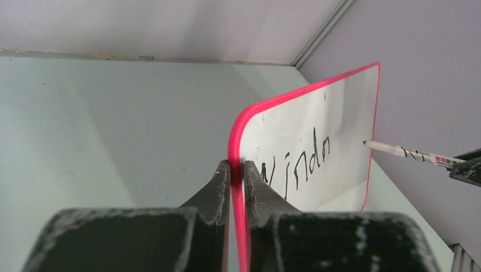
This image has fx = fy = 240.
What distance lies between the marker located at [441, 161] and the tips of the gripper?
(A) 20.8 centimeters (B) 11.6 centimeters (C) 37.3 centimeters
(A) 20.8 centimeters
